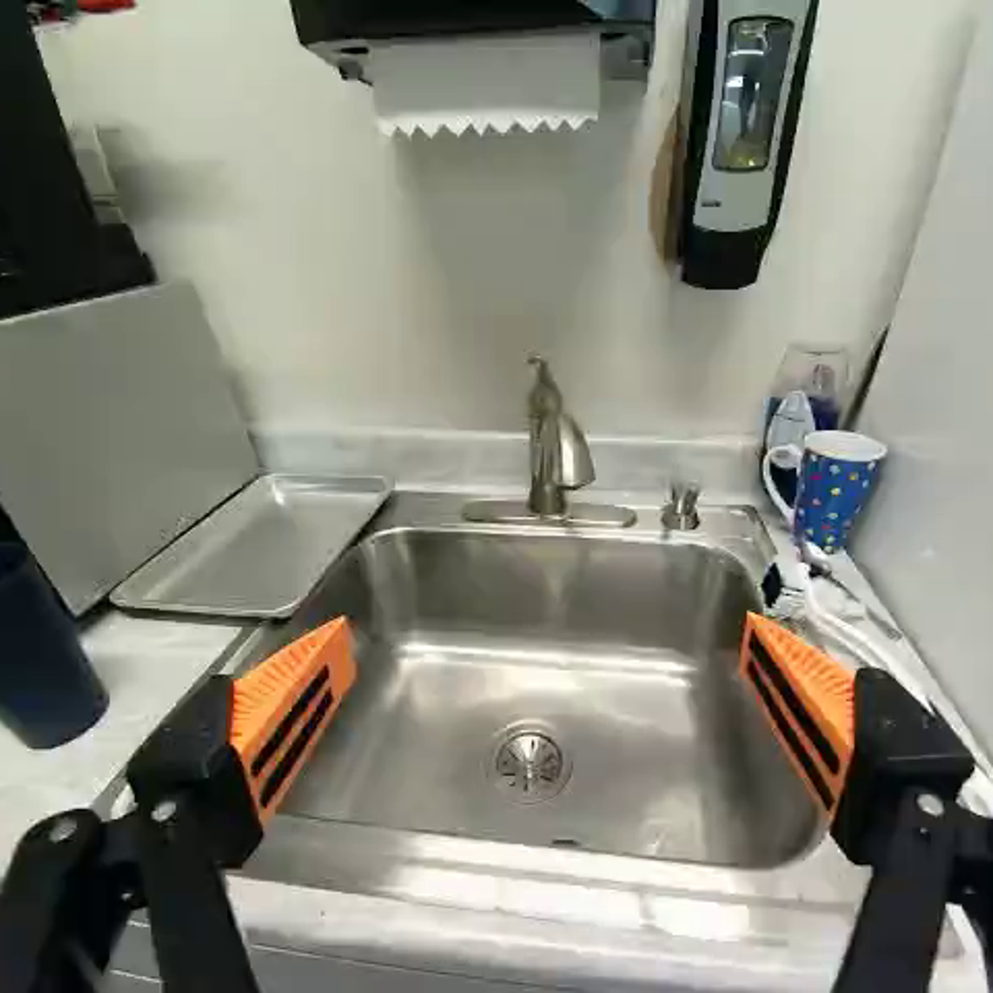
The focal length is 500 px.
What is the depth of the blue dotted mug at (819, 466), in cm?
61.3
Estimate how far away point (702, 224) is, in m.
0.533
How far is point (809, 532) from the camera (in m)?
0.635
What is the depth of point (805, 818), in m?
0.389
